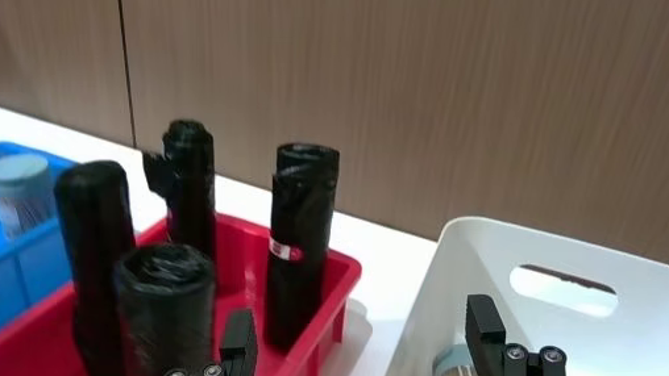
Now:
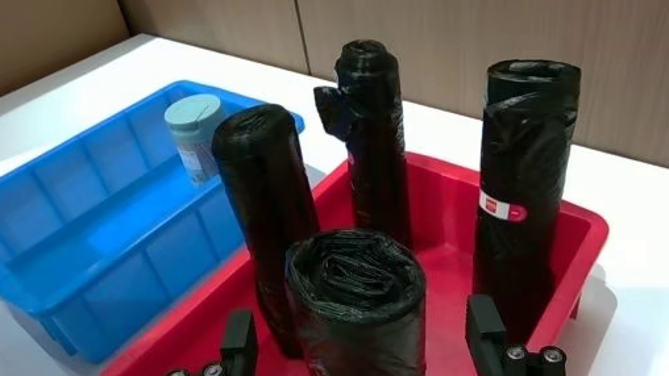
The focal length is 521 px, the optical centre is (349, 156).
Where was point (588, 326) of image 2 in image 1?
[350, 348]
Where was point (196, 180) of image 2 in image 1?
[11, 235]
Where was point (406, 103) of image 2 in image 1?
[217, 175]
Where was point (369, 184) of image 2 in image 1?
[183, 235]
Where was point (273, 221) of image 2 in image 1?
[100, 253]
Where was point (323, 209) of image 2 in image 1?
hidden
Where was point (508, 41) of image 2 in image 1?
[307, 133]
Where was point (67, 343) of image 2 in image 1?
out of view
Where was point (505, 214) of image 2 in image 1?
[287, 255]
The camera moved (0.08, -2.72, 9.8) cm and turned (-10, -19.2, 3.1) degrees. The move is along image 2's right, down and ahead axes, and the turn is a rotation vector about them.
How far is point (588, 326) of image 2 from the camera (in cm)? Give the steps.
In image 1: (350, 348)
Lens distortion: small
With the camera's turn undone = (350, 348) rotated by (10, 19.2, -3.1) degrees = (536, 253)
Shift in y = 253 − 326 = -73 px
Pixels from centre = 253 − 156 = 97 px
Depth = (focal length × move down − pixels from centre × move ahead) / shift = (521 × (-2.72) − 97 × 9.8) / (-73) = (-1417.12 − 950.6) / (-73) = -2367.72 / (-73) = 32.4 cm
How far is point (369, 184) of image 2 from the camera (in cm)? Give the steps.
In image 1: (183, 235)
Lens distortion: small
With the camera's turn undone = (183, 235) rotated by (10, 19.2, -3.1) degrees = (366, 145)
Shift in y = 145 − 184 = -39 px
Pixels from centre = 145 − 156 = -11 px
Depth = (focal length × move down − pixels from centre × move ahead) / shift = (521 × (-2.72) − (-11) × 9.8) / (-39) = (-1417.12 − (-107.8)) / (-39) = -1309.32 / (-39) = 33.6 cm
